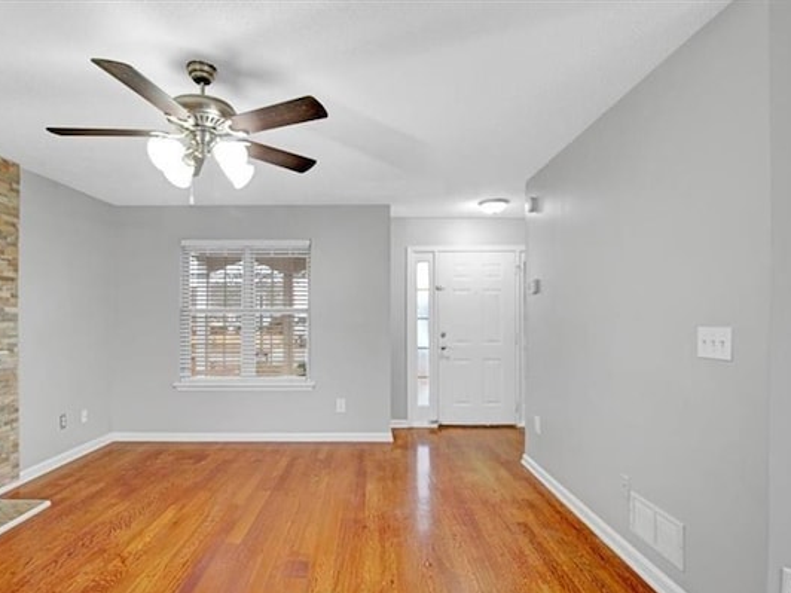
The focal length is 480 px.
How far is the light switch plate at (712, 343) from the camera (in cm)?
179.9
